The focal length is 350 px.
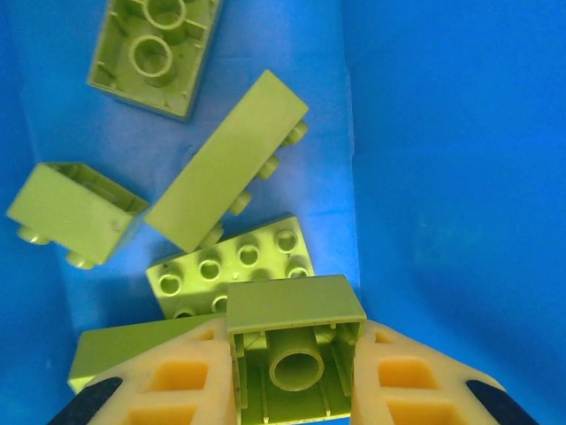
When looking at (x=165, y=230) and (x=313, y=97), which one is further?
(x=313, y=97)

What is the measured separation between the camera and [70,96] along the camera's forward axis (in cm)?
12.9

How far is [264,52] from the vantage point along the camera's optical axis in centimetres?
14.0

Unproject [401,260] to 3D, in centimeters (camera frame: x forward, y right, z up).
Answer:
(12.4, 4.1, -1.7)

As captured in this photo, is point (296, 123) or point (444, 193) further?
point (296, 123)

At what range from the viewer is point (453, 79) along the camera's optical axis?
0.282ft

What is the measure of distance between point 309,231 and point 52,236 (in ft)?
0.313

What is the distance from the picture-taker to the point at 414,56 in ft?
0.329

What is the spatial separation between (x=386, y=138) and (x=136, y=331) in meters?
0.116

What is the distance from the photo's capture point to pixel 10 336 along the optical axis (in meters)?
0.104

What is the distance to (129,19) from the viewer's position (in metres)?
0.122

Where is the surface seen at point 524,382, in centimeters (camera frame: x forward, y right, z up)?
(7.6, 5.3, -3.8)

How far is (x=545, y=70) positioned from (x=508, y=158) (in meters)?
0.018

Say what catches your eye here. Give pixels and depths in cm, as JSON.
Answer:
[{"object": "green brick", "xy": [294, 312], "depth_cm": 8.3}]

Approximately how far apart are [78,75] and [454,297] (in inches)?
5.89

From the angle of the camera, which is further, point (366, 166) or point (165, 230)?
point (366, 166)

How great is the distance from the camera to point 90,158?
0.438 ft

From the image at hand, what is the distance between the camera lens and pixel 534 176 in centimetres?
6.7
